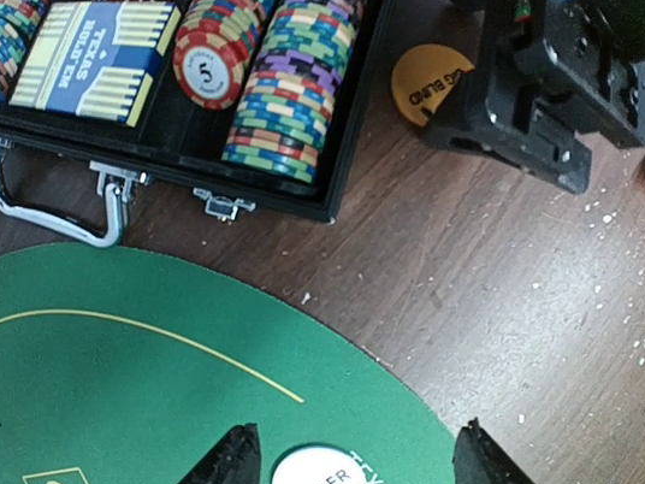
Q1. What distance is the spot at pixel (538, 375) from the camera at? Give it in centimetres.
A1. Around 18.5 cm.

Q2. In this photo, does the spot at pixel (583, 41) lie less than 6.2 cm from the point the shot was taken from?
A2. No

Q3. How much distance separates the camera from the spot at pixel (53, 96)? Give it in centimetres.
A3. Roughly 16.9 cm from the viewpoint.

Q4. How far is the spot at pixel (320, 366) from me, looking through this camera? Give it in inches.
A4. Close to 7.3 in.

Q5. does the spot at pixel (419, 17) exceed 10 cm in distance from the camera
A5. Yes

